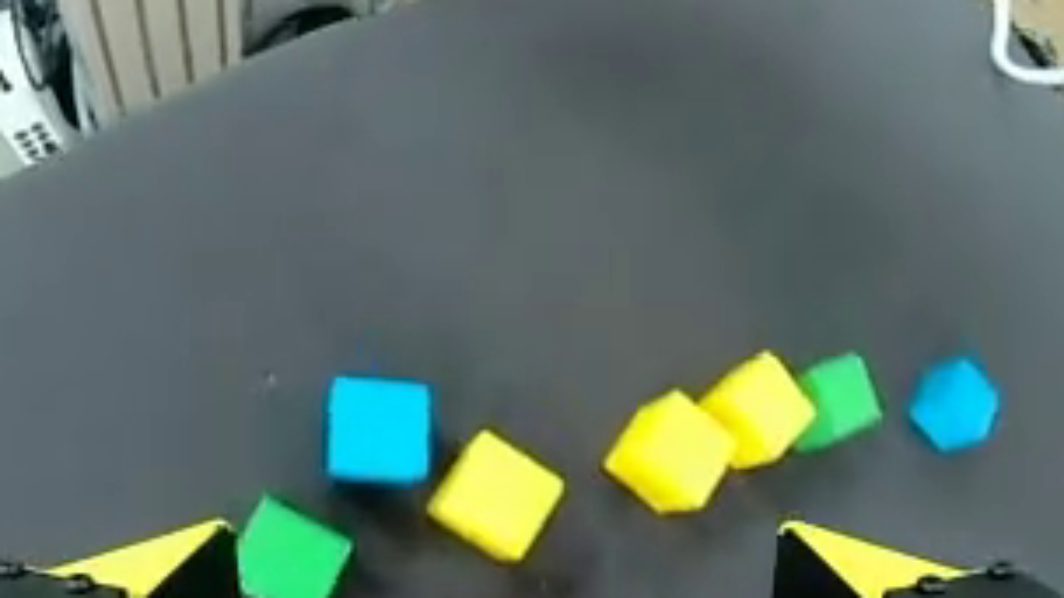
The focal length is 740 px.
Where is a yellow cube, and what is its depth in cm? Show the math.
Pixel: (498, 494)
Opposite edges: (454, 470), (541, 528)
Apparent size = sqrt((541 - 454)**2 + (528 - 470)**2) = 105 px
True size ~ 3.4 cm
Distance from the camera = focal length * true size / apparent size = 740 * 3.4 / 105 = 24.0 cm
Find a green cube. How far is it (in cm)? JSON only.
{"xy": [288, 554], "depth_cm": 20.0}
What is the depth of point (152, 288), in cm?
24.6
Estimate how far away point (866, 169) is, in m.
0.384
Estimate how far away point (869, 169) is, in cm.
38.5
